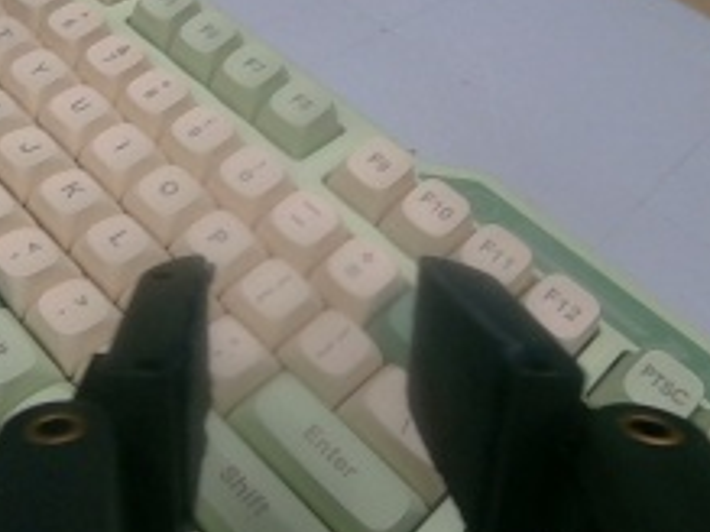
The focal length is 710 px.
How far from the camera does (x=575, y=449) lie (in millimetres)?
77

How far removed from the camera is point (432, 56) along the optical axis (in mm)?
293

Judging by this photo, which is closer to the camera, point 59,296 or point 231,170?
point 59,296

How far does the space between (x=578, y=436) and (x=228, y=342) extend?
0.288ft

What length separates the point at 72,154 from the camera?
0.582 feet

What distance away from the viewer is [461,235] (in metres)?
0.179

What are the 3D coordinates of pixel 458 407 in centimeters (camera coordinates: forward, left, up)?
(8.9, -1.2, -1.7)

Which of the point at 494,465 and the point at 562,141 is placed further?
the point at 562,141

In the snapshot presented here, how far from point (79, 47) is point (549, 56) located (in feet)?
0.654

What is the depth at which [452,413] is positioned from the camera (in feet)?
0.296

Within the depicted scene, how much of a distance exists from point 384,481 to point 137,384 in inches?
3.10

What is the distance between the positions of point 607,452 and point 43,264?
123 millimetres

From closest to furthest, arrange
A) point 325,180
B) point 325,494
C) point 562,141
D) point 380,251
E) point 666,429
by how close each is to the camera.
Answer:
point 666,429 < point 325,494 < point 380,251 < point 325,180 < point 562,141

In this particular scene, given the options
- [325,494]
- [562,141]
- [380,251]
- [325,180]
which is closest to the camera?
[325,494]

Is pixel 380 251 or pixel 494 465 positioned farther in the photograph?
pixel 380 251

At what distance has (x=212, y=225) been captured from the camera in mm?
167

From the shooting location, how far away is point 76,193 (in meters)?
0.164

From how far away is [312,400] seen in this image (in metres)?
0.146

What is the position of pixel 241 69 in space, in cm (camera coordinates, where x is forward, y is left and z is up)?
(19.7, 3.2, 5.5)

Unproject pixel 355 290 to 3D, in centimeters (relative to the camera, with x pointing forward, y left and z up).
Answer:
(16.3, 0.0, -0.6)

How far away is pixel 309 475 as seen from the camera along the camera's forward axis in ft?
0.446

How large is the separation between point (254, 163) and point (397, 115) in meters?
0.099

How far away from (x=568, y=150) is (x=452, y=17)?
85 millimetres
